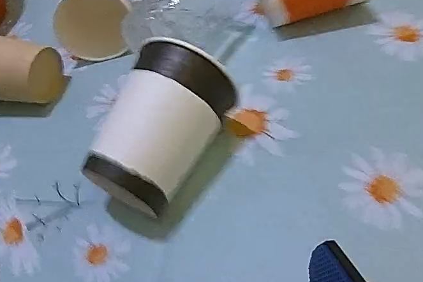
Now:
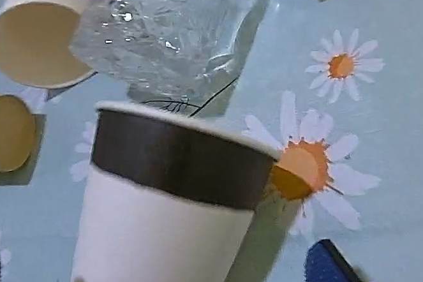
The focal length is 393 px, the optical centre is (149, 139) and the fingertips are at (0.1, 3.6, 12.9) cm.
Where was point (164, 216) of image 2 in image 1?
[177, 98]
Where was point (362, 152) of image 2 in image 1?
[290, 119]
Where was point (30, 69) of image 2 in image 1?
[75, 39]
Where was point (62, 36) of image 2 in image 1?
[108, 23]
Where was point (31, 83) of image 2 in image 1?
[71, 50]
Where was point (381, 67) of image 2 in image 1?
[310, 79]
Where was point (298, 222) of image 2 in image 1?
[241, 149]
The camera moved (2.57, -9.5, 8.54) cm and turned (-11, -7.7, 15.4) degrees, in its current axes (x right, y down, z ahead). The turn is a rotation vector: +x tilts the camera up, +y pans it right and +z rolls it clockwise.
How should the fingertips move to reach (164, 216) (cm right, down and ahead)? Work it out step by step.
Same point in image 1: (177, 98)
Lens distortion: small
Without the rotation = (177, 98) rotated by (11, 7.7, -15.4) degrees = (210, 5)
Parallax in y = 5 - 216 = -211 px
Pixels from centre = 5 - 139 = -134 px
Depth = (focal length * move down - pixels from centre * move ahead) / parallax = (393 * (-9.5) - (-134) * 8.54) / (-211) = (-3733.5 - (-1144.36)) / (-211) = -2589.14 / (-211) = 12.3 cm
Right of the camera = (x - centre x) * depth / focal length = (164 - 149) * 12.3 / 393 = 0.5 cm
Down from the camera = (y - centre y) * depth / focal length = (216 - 139) * 12.3 / 393 = 2.4 cm
From the fingertips = (right, down, depth) - fingertips = (0.5, 2.4, 12.3) - (0.1, 3.6, 12.9) = (0.4, -1.2, -0.6) cm
Between the fingers? maybe
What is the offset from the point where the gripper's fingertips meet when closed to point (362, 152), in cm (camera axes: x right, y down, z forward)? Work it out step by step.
Same point in image 1: (290, 119)
Lens distortion: large, but it mostly cancels out here
Without the rotation = (290, 119) rotated by (11, 7.7, -15.4) degrees = (337, -10)
Parallax in y = -10 - 152 = -162 px
Pixels from centre = -10 - 139 = -149 px
Depth = (focal length * move down - pixels from centre * move ahead) / parallax = (393 * (-9.5) - (-149) * 8.54) / (-162) = (-3733.5 - (-1272.46)) / (-162) = -2461.04 / (-162) = 15.2 cm
Right of the camera: about 9.2 cm
Down from the camera: about 0.6 cm
From the fingertips = (right, down, depth) - fingertips = (9.2, 0.6, 15.2) - (0.1, 3.6, 12.9) = (9.1, -3.0, 2.3) cm
Between the fingers? no
